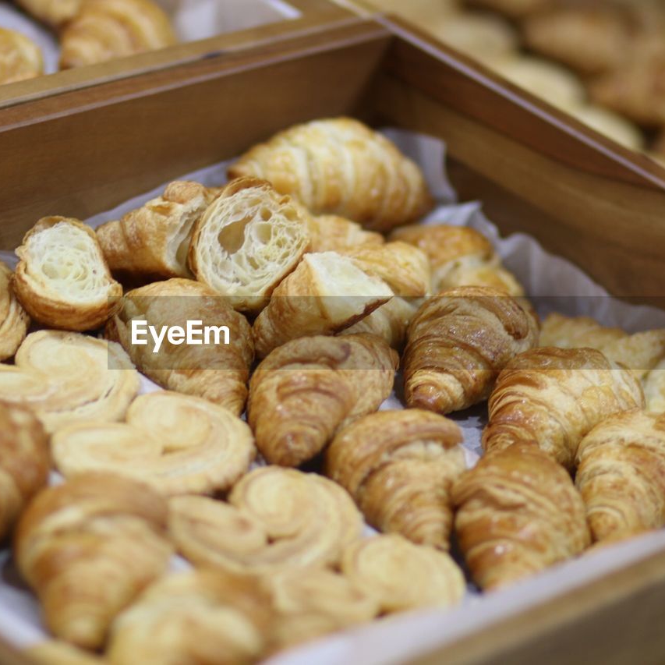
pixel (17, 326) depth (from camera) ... 69.2 cm
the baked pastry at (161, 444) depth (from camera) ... 63.0 cm
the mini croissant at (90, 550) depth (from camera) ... 54.8 cm
